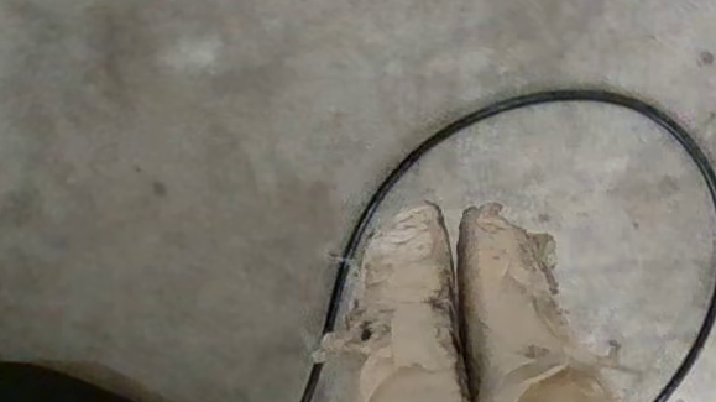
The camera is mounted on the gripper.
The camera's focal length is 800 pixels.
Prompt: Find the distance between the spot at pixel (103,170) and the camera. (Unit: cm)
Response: Roughly 43.7 centimeters

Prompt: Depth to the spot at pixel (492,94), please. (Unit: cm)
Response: Roughly 40.7 centimeters

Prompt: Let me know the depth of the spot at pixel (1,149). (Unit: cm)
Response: Roughly 43.6 centimeters

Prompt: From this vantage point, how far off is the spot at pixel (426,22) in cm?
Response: Roughly 39.7 centimeters

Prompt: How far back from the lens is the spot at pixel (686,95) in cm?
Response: Roughly 39.9 centimeters

